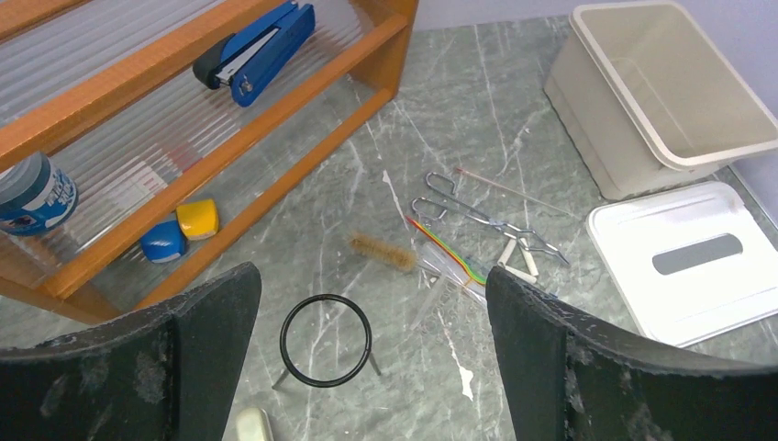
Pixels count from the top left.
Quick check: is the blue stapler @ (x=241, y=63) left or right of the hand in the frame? Left
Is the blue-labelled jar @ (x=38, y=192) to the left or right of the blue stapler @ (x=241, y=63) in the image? Left
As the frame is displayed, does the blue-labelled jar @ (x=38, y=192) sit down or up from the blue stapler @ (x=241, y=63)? Down
